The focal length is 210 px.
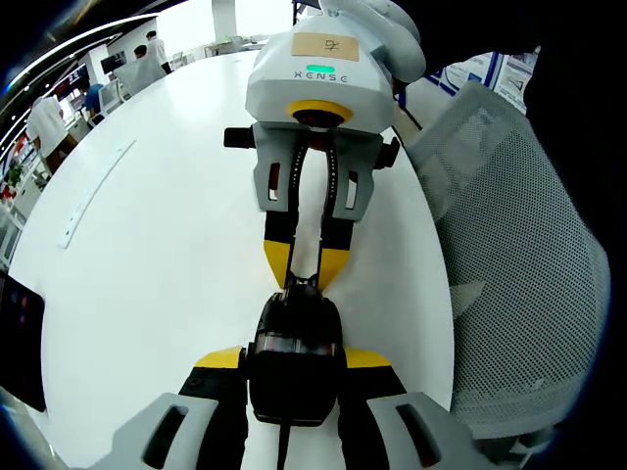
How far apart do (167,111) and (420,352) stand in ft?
2.42

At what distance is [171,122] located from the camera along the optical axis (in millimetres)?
352

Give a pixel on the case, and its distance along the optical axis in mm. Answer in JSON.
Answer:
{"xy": [294, 377], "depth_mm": 78}

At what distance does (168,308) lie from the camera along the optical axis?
16.7cm

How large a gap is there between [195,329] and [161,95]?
0.89 m

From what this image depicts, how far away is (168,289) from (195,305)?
0.122ft

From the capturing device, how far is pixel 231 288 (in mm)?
183

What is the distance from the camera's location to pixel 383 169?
0.898ft

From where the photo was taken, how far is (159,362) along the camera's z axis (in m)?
0.14

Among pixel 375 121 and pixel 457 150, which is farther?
pixel 457 150

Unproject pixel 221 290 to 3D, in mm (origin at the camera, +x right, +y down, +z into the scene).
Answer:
(-76, 39, 181)

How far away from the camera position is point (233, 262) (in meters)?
0.20

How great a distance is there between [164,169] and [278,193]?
0.25 metres

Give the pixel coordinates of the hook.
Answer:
(302,283)

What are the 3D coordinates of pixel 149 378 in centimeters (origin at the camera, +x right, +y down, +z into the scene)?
(-14.9, 12.6, 13.0)

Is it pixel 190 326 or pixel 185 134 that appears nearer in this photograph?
pixel 190 326

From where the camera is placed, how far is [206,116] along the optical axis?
1.162 ft

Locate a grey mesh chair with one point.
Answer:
[519,273]

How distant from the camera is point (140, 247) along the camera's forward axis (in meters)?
0.20

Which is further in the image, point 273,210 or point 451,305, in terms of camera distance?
point 451,305
